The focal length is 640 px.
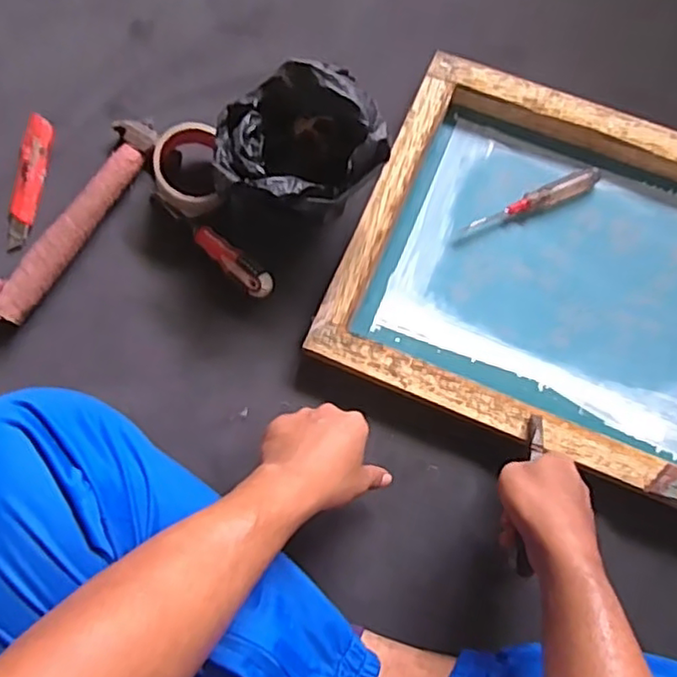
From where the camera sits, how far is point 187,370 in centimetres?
69.7

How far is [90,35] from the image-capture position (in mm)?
756

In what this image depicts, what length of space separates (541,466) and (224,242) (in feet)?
1.294

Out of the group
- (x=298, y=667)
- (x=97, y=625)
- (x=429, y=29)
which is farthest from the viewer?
(x=429, y=29)

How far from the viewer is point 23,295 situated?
67.2 centimetres

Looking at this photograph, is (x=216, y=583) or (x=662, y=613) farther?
(x=662, y=613)

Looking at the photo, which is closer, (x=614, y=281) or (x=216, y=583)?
(x=216, y=583)

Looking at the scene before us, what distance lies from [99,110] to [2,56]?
0.130 m

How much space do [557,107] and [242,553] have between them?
0.567 metres

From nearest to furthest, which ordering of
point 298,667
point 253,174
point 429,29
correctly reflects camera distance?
point 298,667, point 253,174, point 429,29

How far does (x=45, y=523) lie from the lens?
432mm

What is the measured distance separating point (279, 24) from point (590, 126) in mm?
381

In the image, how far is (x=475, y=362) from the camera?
68.2 centimetres

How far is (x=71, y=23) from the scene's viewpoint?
29.86 inches

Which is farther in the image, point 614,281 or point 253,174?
point 614,281

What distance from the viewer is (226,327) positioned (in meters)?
0.697

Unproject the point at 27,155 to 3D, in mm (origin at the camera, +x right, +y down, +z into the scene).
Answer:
(-351, -206, 724)

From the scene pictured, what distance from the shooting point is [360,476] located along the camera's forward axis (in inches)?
22.28

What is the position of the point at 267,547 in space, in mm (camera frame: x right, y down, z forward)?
(-52, 153, 468)

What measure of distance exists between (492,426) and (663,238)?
0.935 ft

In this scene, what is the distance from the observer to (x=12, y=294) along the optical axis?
0.669 m

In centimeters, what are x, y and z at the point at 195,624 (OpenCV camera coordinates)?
(-9.0, 18.1, 40.6)

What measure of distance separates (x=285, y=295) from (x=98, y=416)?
0.254m
